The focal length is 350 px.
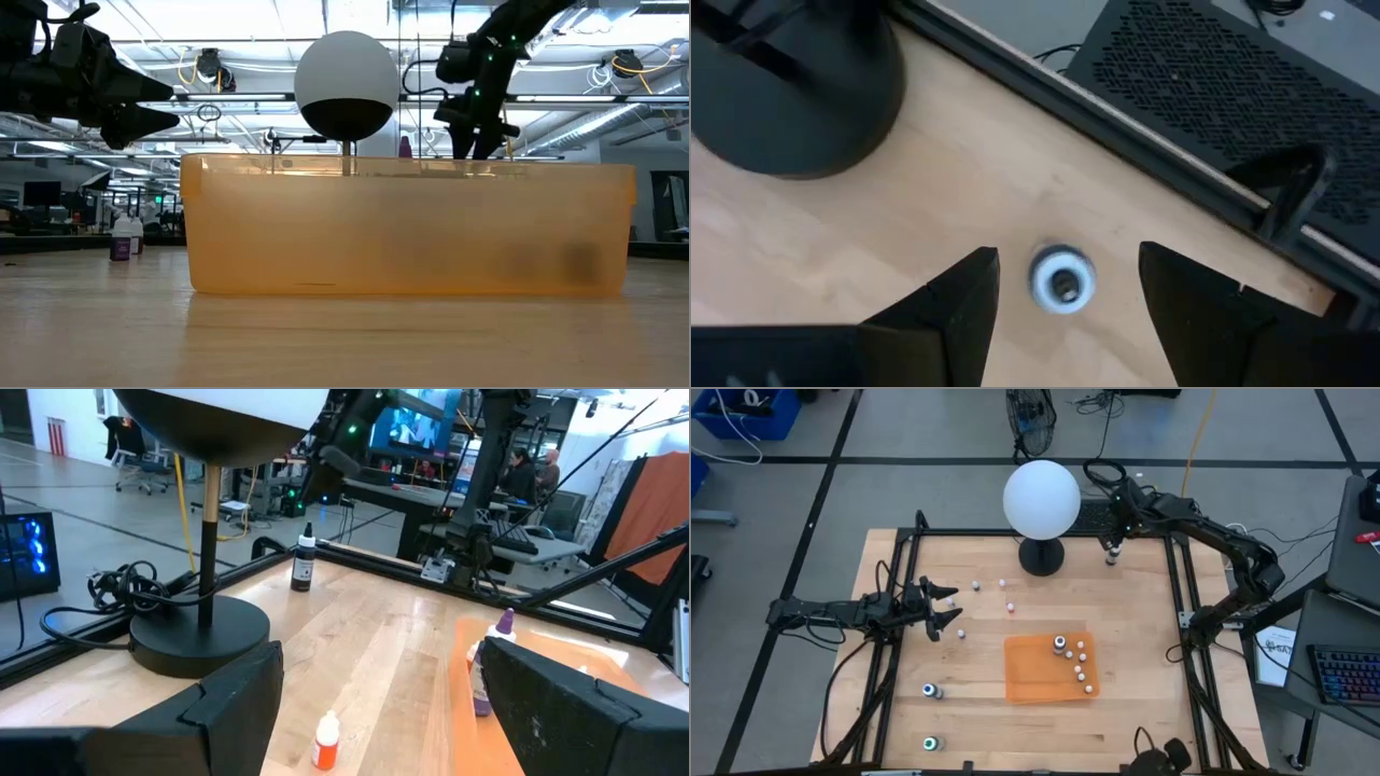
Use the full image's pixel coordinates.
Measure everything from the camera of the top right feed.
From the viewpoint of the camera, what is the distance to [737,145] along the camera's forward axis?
23.3 centimetres

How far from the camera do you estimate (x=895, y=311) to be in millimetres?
62

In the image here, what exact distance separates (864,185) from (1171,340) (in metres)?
0.24

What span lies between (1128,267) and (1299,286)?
0.413 feet

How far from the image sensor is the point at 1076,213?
0.26 m

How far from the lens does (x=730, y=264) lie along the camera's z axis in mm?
252

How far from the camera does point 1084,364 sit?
0.808 feet

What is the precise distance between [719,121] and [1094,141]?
10.29 inches

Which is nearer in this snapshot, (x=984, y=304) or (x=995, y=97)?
(x=984, y=304)

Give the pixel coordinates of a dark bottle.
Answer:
[1061, 276]

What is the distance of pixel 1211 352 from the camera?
7.0 centimetres

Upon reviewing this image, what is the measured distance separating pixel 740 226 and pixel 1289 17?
45.4cm

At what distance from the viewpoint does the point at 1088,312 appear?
0.819 ft

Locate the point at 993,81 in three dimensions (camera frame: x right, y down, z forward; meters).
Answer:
(-0.034, -0.086, 0.264)

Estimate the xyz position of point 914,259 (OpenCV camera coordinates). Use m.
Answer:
(-0.089, 0.047, 0.253)

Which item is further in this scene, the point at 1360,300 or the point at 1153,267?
the point at 1360,300

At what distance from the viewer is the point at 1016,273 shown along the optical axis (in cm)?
25.2

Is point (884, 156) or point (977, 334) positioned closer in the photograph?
point (977, 334)
